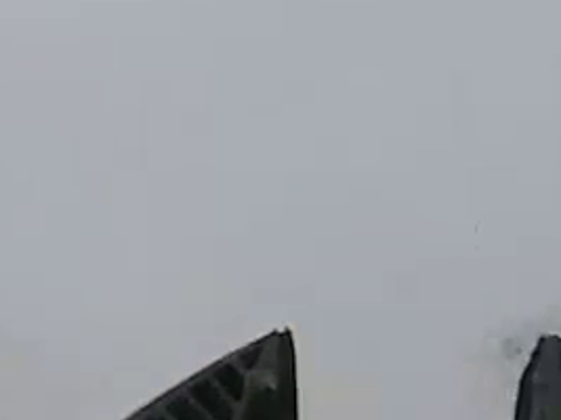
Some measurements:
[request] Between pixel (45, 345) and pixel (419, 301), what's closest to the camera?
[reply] pixel (419, 301)
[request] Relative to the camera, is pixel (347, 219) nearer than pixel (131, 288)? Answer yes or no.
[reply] yes
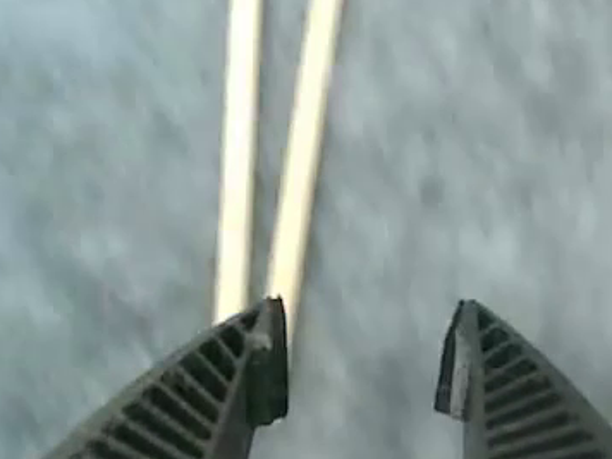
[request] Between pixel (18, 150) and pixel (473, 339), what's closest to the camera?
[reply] pixel (473, 339)
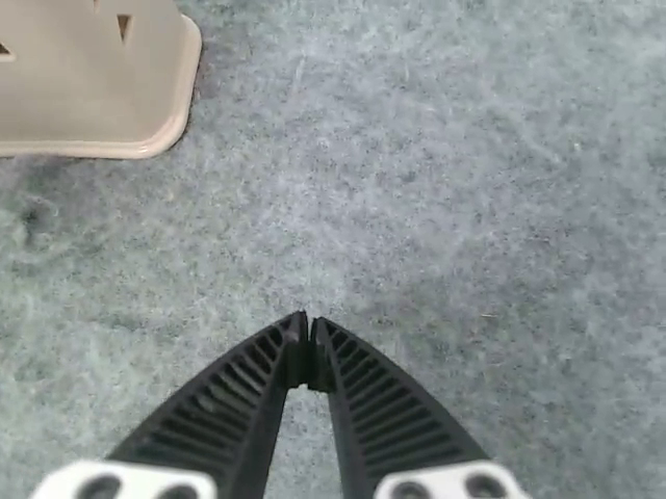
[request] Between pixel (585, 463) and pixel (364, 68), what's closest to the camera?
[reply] pixel (585, 463)
